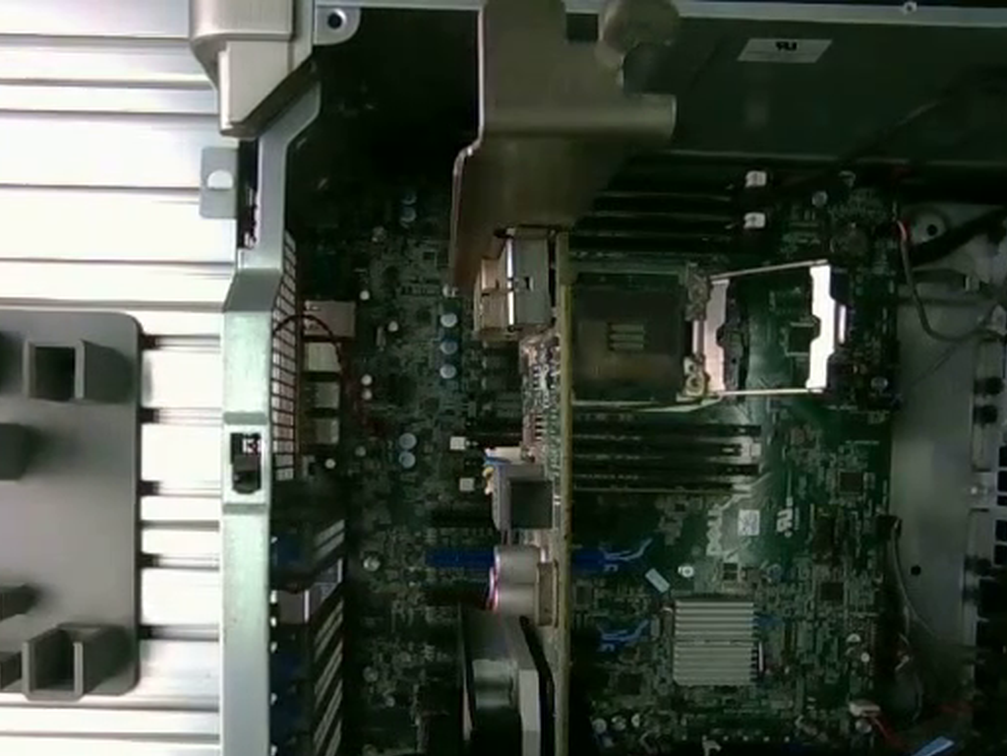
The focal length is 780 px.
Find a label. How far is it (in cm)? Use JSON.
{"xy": [762, 50], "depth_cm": 29.1}
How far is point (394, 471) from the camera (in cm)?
40.4
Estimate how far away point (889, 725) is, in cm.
40.9
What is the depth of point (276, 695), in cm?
29.4
